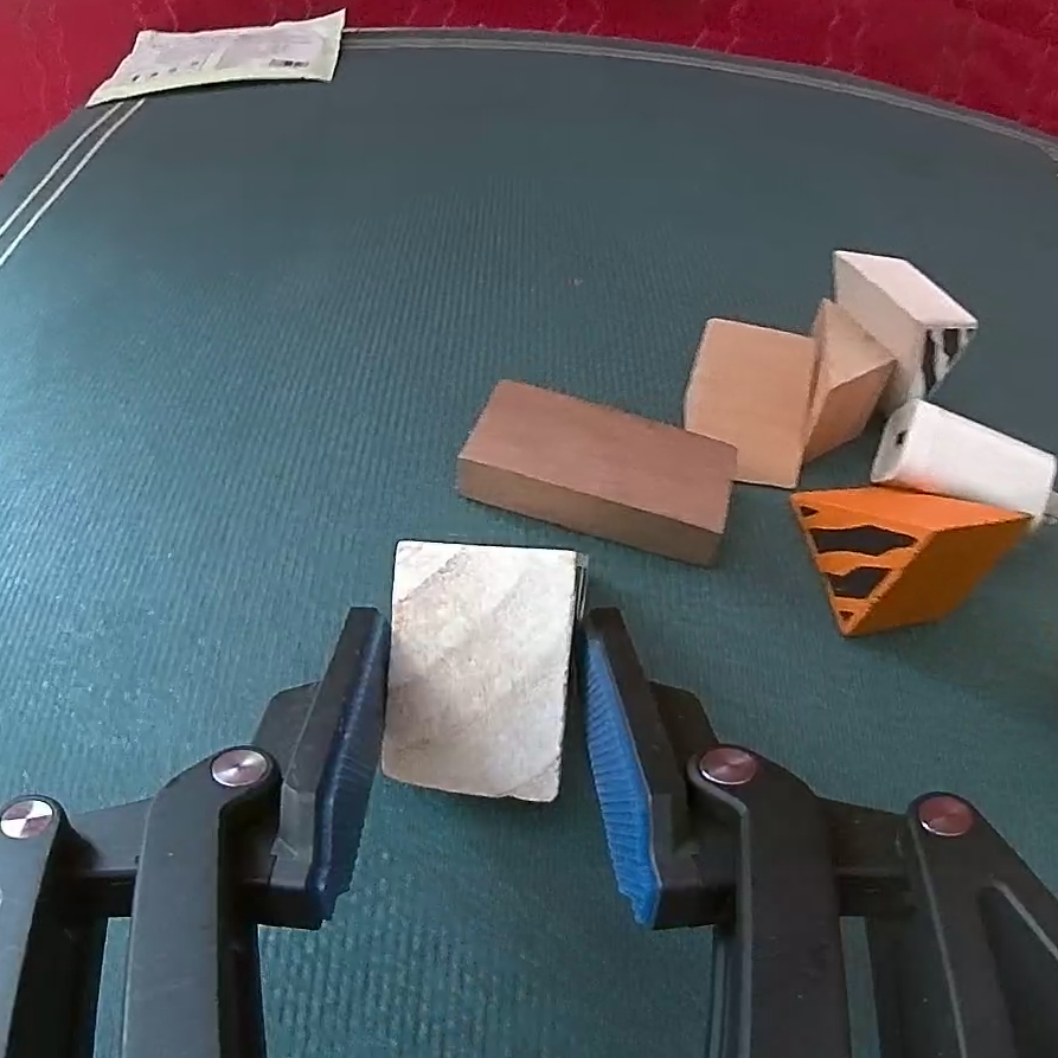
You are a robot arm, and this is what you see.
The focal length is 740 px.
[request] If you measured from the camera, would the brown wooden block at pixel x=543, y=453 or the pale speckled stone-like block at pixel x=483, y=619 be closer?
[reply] pale speckled stone-like block
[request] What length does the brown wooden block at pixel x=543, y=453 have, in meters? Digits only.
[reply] 0.059
